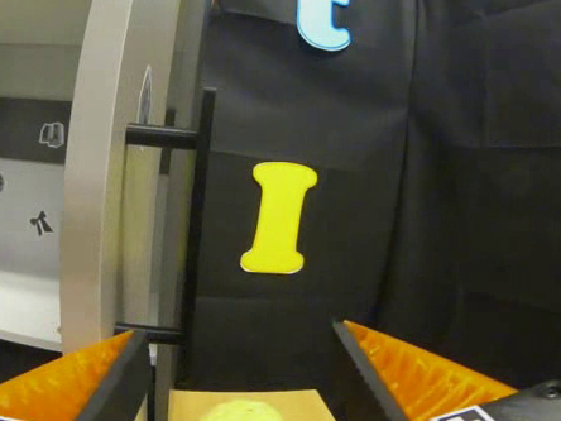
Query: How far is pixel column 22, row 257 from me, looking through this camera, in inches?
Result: Somewhere near 23.4 inches.
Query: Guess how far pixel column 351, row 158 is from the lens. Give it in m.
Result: It's 1.028 metres away.
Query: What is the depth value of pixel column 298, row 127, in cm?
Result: The camera is 98.1 centimetres from pixel column 298, row 127.
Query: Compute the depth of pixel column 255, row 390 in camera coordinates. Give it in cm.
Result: Around 106.0 centimetres.
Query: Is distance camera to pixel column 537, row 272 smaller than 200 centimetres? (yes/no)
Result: yes
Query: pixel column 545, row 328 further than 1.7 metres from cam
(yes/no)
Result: no
